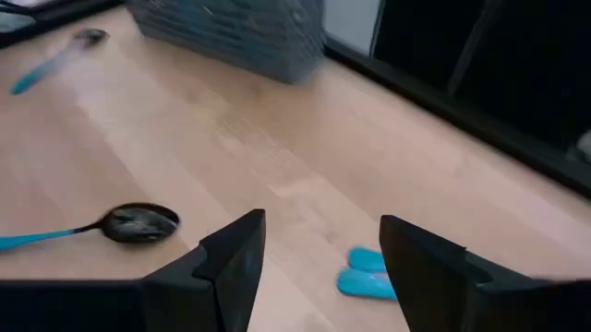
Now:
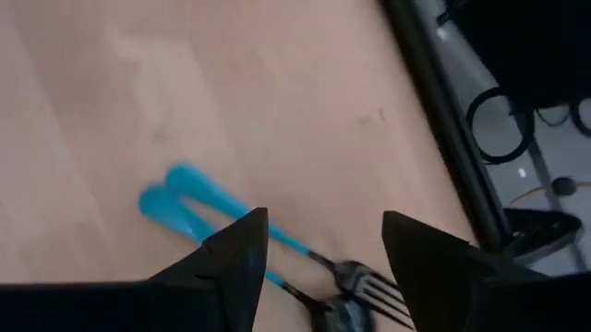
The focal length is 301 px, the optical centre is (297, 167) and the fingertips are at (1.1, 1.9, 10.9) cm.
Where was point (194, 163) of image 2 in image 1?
[362, 245]
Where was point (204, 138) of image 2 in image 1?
[359, 225]
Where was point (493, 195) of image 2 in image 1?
out of view
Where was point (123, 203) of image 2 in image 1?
[327, 291]
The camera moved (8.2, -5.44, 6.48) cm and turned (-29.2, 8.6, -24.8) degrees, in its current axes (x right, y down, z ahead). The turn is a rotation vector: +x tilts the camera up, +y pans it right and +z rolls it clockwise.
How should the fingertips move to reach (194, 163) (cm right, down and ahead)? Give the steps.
Same point in image 1: (362, 245)
Lens distortion: small
Corrected for the turn = (362, 245) rotated by (29.2, -8.6, 24.8) degrees = (311, 103)
Disparity in x = 311 - 194 = 117 px
Pixels from centre = 311 - 297 = 14 px
Depth = (focal length * move right - pixels from centre * move ahead) / disparity = (301 * 8.2 - 14 * 6.48) / 117 = (2468.2 - 90.72) / 117 = 2377.48 / 117 = 20.3 cm
Right of the camera = (x - centre x) * depth / focal length = (194 - 297) * 20.3 / 301 = -6.9 cm
Down from the camera = (y - centre y) * depth / focal length = (163 - 167) * 20.3 / 301 = -0.3 cm
From the fingertips = (right, down, depth) - fingertips = (-6.9, -0.3, 20.3) - (1.1, 1.9, 10.9) = (-8.0, -2.2, 9.4) cm
Between the fingers? no
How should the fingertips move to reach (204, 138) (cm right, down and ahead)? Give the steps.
Same point in image 1: (359, 225)
Lens distortion: small
Corrected for the turn = (359, 225) rotated by (29.2, -8.6, 24.8) degrees = (318, 84)
Disparity in x = 318 - 204 = 114 px
Pixels from centre = 318 - 297 = 21 px
Depth = (focal length * move right - pixels from centre * move ahead) / disparity = (301 * 8.2 - 21 * 6.48) / 114 = (2468.2 - 136.08) / 114 = 2332.12 / 114 = 20.5 cm
Right of the camera = (x - centre x) * depth / focal length = (204 - 297) * 20.5 / 301 = -6.3 cm
Down from the camera = (y - centre y) * depth / focal length = (138 - 167) * 20.5 / 301 = -2.0 cm
From the fingertips = (right, down, depth) - fingertips = (-6.3, -2.0, 20.5) - (1.1, 1.9, 10.9) = (-7.4, -3.9, 9.6) cm
Between the fingers? no
